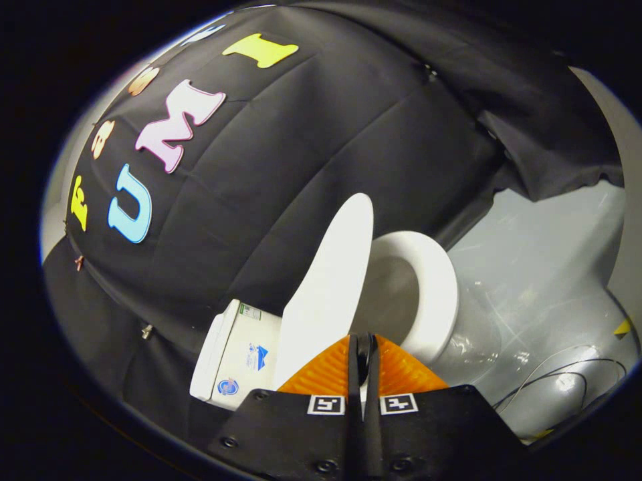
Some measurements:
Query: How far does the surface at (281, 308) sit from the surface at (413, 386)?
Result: approx. 88.4 centimetres
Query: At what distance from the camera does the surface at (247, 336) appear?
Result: approx. 48.5 centimetres
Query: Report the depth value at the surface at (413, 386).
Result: approx. 6.8 centimetres
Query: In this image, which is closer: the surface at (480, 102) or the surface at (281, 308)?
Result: the surface at (480, 102)
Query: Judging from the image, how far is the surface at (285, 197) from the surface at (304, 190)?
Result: approx. 6.8 centimetres
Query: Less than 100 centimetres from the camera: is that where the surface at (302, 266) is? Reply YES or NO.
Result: YES
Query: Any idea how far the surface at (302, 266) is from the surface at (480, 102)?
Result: approx. 96.0 centimetres
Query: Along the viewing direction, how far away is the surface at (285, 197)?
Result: approx. 69.1 centimetres
